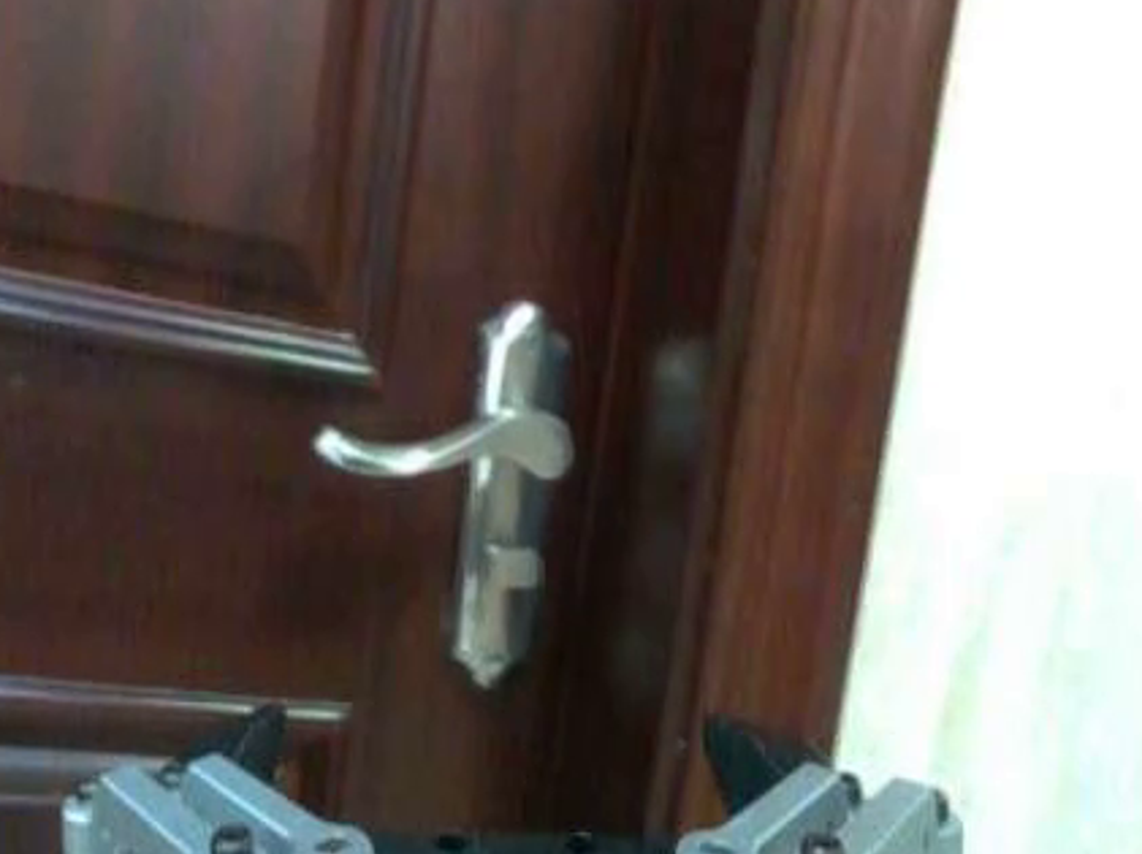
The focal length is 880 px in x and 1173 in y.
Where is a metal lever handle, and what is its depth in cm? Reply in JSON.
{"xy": [533, 437], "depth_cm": 39.8}
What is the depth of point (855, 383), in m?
0.356
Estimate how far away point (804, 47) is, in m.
0.347
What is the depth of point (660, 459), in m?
0.398
